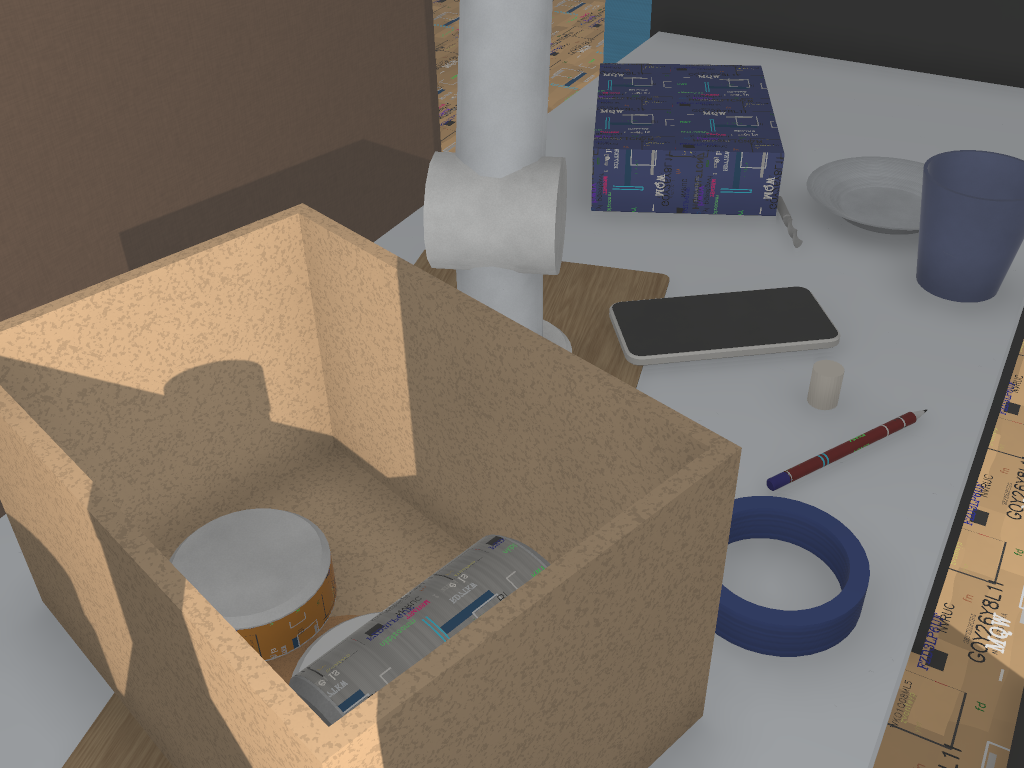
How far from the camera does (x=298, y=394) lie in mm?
637

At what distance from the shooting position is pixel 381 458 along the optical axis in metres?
0.64

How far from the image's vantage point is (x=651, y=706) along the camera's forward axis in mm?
462

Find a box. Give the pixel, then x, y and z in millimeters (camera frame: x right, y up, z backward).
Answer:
[685,140], at (152, 213, -921)

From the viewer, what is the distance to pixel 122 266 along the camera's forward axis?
113.7 cm

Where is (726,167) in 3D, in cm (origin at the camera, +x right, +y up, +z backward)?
(18.5, 18.7, -90.8)

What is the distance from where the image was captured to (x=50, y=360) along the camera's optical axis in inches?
20.19

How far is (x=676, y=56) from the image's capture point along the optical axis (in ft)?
4.14

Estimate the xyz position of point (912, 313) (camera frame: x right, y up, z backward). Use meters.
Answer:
(0.304, 0.054, -0.801)

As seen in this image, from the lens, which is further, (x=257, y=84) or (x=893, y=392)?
(x=257, y=84)

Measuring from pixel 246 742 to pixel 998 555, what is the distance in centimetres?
176.4

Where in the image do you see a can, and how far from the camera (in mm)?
(263, 576), 536 mm

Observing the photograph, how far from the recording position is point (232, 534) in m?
0.56

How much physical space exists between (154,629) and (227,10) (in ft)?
3.08

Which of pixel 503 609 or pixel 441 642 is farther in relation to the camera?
pixel 441 642

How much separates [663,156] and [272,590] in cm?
54.4

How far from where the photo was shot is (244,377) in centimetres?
60.2

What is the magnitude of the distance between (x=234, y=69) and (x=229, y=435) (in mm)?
720

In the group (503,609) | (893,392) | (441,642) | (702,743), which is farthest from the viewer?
(893,392)
